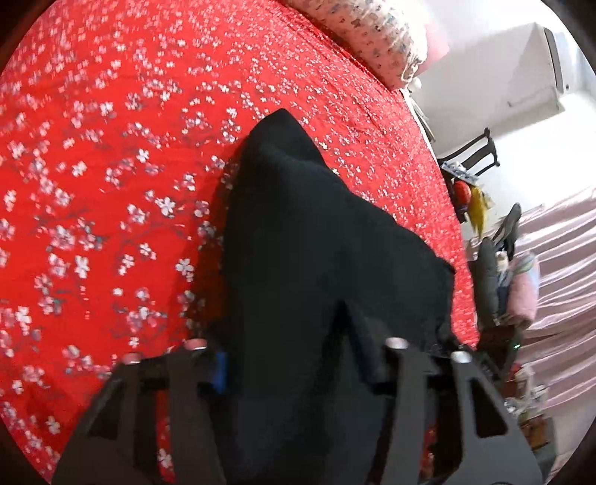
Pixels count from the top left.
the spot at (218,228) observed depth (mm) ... 135
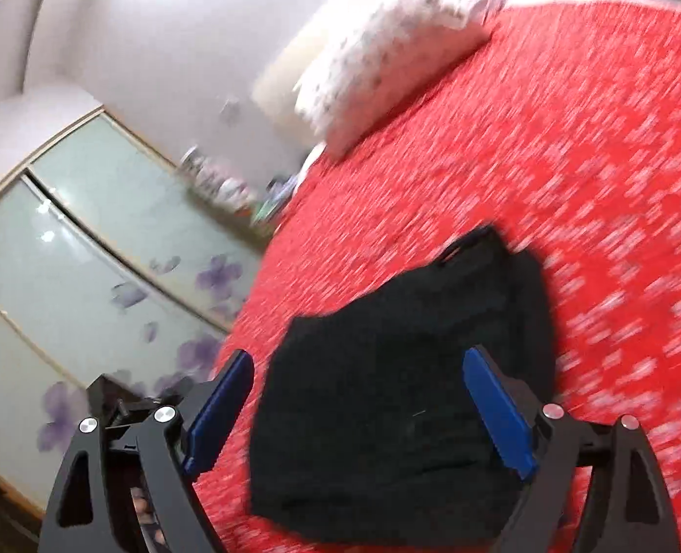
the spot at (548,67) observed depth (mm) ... 311
